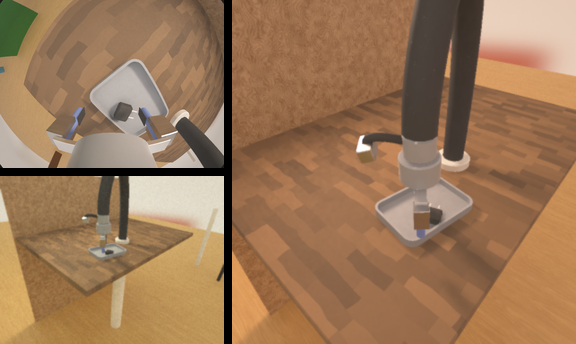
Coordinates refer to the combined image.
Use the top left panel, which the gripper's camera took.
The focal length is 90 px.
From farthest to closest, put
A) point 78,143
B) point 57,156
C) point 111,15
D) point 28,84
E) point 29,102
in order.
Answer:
point 57,156 > point 29,102 > point 28,84 > point 111,15 > point 78,143

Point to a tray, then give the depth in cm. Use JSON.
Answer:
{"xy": [130, 93], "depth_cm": 18.5}

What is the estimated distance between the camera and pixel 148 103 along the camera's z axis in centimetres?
19.4

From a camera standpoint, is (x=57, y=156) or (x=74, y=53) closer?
(x=74, y=53)

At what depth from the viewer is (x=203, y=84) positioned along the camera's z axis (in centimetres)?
19.5

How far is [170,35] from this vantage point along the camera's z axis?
6.08 inches

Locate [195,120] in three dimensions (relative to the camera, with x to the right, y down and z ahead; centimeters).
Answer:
(39.7, 17.2, 24.2)

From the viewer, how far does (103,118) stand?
20.3 cm

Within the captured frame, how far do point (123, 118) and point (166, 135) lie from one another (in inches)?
4.70

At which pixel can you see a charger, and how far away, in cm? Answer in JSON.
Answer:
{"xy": [123, 112], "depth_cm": 17.4}

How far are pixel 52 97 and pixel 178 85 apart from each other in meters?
0.34

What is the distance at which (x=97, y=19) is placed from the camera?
0.470ft

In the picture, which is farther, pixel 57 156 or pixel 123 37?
pixel 57 156

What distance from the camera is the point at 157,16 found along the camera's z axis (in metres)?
0.14

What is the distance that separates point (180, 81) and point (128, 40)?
0.18 m

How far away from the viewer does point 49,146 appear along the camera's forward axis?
53.67 inches

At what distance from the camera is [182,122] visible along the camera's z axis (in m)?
0.18

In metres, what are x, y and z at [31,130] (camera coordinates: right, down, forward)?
(-2.023, 1.185, 1.234)

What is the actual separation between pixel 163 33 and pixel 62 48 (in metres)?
0.23
